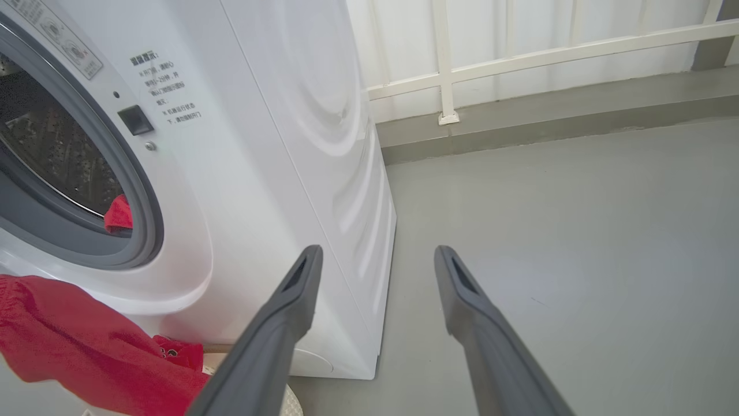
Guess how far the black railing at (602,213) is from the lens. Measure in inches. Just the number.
no black railing in this image
Camera-to-white railing at (519,58) range? Measure in inches. Just the number.
37
